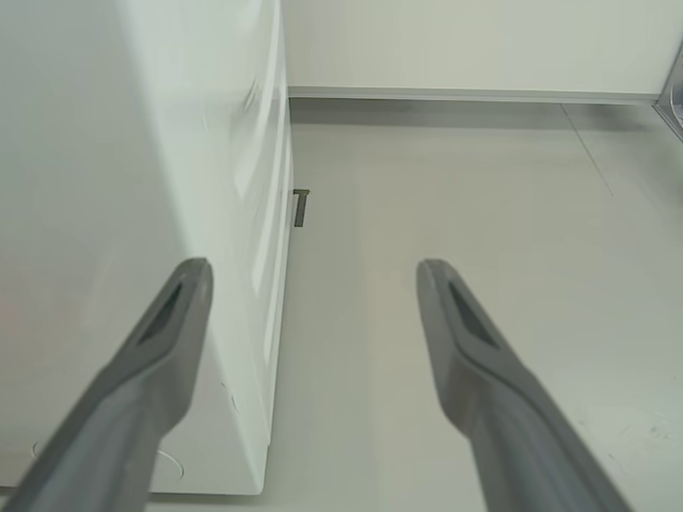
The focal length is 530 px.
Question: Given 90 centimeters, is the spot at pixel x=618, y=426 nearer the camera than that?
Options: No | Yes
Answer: Yes

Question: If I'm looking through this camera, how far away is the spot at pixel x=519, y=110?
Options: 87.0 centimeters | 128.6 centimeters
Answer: 87.0 centimeters

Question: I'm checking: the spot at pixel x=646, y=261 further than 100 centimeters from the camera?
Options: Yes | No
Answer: No

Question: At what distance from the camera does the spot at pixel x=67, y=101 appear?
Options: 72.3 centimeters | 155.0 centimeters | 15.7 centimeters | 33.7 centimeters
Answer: 15.7 centimeters

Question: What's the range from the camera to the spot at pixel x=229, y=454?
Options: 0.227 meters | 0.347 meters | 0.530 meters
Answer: 0.347 meters

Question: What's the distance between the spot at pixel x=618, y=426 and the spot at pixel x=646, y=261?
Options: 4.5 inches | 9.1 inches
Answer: 9.1 inches

